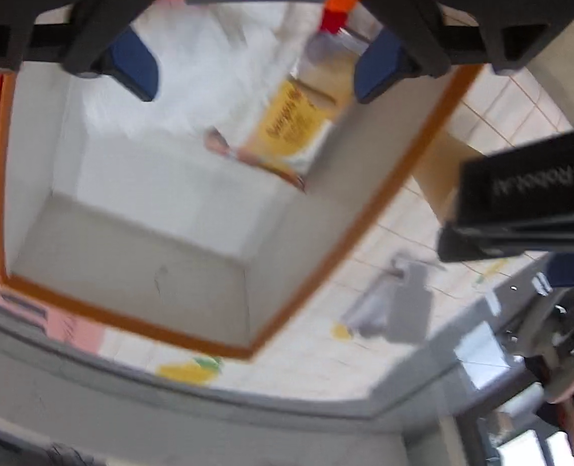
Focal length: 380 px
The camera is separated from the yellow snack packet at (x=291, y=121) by 24.2cm.
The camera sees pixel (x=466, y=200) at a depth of 11.0cm.
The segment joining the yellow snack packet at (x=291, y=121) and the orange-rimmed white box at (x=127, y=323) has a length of 18.6cm.
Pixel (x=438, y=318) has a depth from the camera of 48.0cm.
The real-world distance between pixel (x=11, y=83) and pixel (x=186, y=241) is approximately 22.0cm.
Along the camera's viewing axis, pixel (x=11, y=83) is 13.4cm out.
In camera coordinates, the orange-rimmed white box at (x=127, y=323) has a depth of 25.8cm.
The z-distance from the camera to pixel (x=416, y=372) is 148.1cm.
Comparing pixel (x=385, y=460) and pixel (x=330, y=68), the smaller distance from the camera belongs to pixel (x=330, y=68).
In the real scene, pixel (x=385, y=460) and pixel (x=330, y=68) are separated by 224.0cm, point to point.
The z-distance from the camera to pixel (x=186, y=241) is 33.6cm.
